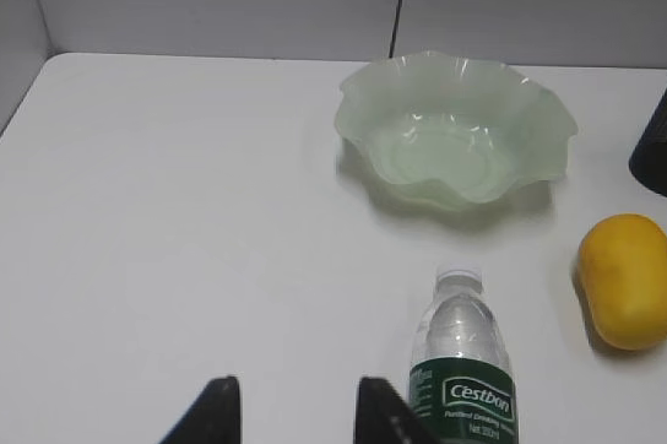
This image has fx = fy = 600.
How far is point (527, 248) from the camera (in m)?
0.496
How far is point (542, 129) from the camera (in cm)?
53.0
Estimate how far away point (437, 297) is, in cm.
43.0
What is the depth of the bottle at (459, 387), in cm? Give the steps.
Physical size ~ 5.9 cm
Edge pixels: (409, 392), (513, 382)
Apparent size = sqrt((513 - 409)**2 + (392 - 382)**2) = 104 px
Distance = focal length * physical size / apparent size = 600 * 5.9 / 104 = 34.0 cm
